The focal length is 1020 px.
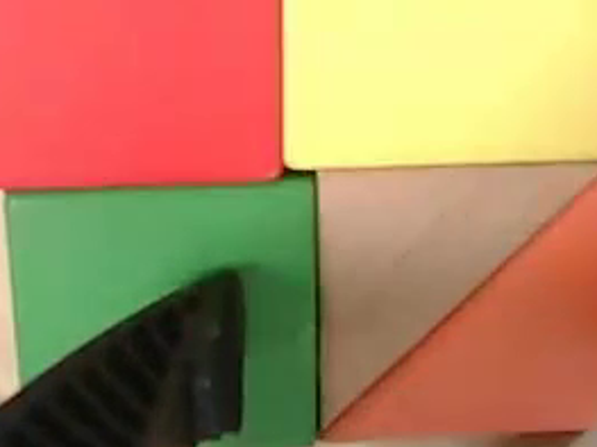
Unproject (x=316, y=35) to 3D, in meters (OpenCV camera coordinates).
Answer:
(0.002, -0.020, 0.109)

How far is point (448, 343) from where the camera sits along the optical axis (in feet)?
0.407

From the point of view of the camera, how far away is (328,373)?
0.125 m

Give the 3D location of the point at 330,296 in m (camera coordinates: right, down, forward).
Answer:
(0.004, 0.008, 0.121)

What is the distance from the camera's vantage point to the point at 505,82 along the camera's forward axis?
0.112 meters

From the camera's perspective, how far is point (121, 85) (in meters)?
0.109

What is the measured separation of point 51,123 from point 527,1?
0.174 feet

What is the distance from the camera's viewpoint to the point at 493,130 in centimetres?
11.4

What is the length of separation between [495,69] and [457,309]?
0.030m

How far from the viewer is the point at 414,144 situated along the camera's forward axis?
11.4 cm

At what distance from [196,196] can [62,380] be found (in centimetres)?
2.5

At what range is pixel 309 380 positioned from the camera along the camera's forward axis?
125 millimetres

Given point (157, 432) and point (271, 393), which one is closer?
point (157, 432)

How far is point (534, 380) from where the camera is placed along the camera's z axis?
0.417ft

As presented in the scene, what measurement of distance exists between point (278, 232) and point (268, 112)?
0.014 m
